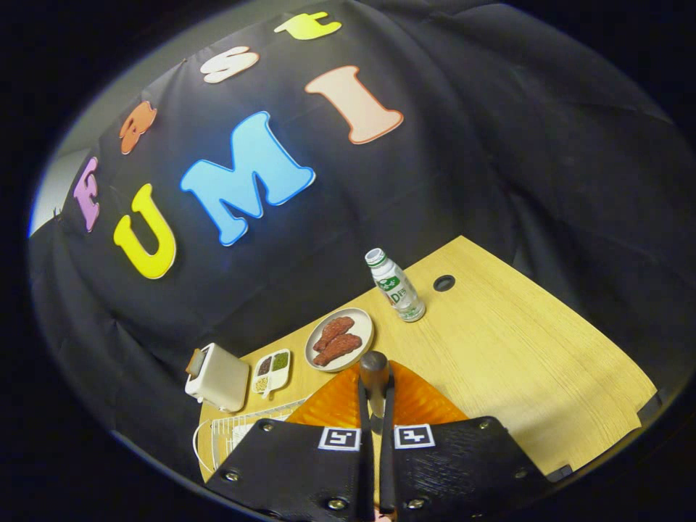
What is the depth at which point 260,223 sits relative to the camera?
0.626m

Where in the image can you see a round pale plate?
(364,348)

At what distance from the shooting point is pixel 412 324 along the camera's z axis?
0.485m

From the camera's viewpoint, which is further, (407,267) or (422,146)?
(407,267)

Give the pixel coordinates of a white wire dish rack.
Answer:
(226,435)

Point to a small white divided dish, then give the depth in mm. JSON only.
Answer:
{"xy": [271, 371], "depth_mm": 579}

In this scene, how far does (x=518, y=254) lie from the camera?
68.2 centimetres

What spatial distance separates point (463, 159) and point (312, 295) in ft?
2.182

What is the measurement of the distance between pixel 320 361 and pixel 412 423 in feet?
1.597

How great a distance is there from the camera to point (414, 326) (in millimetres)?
477

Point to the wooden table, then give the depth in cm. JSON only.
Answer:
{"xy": [523, 362], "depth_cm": 25.8}

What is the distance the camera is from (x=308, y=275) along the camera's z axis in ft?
2.279

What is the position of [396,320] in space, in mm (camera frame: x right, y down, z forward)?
(110, 158, 522)

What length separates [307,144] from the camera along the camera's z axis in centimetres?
55.5

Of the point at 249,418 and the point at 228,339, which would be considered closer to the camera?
the point at 249,418

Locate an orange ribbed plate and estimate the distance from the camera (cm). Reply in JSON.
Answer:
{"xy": [415, 402], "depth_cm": 8.9}

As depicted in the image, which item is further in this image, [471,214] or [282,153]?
[471,214]

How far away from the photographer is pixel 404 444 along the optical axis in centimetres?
5.5

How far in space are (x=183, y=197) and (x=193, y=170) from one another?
0.097m

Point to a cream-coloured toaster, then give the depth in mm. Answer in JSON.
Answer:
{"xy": [219, 377], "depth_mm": 527}

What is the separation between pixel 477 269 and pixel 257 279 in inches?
24.10

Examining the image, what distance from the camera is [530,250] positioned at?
0.610 metres

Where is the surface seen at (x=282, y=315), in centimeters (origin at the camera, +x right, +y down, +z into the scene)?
(-21.7, 20.0, 73.5)
